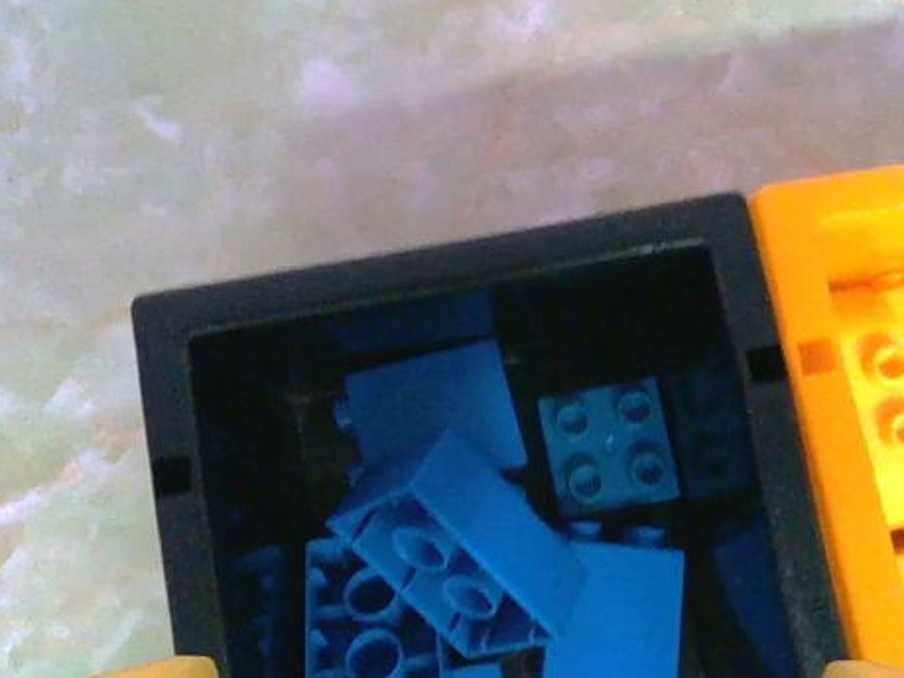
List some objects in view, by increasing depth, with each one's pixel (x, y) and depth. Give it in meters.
1. blue toy brick: [457, 541], 0.161 m
2. blue toy brick: [706, 406], 0.168 m
3. blue toy brick: [394, 408], 0.187 m
4. blue toy brick: [607, 446], 0.200 m

